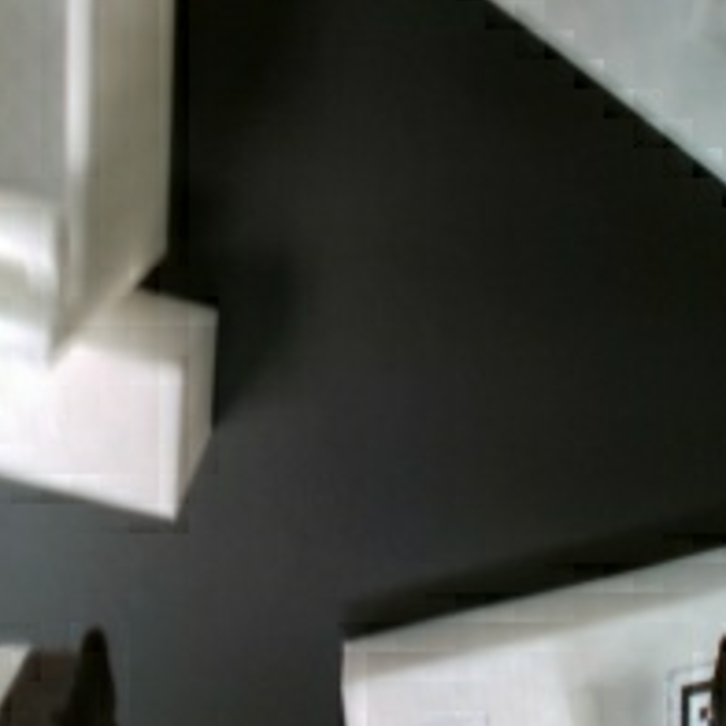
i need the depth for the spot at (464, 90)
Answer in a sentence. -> From the viewpoint of this photo, the spot at (464, 90) is 14.4cm away.
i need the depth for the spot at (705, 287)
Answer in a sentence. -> From the viewpoint of this photo, the spot at (705, 287) is 15.0cm away.
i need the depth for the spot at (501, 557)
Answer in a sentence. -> From the viewpoint of this photo, the spot at (501, 557) is 16.4cm away.
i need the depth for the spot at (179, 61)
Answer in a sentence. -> From the viewpoint of this photo, the spot at (179, 61) is 14.5cm away.
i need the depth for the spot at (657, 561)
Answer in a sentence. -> From the viewpoint of this photo, the spot at (657, 561) is 16.3cm away.
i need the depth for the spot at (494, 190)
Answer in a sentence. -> From the viewpoint of this photo, the spot at (494, 190) is 14.8cm away.
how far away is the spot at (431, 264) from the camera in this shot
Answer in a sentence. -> Measured from the camera, the spot at (431, 264) is 15.1cm away.
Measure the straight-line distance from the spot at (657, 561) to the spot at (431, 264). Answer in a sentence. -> The spot at (657, 561) and the spot at (431, 264) sit about 8.0cm from each other.
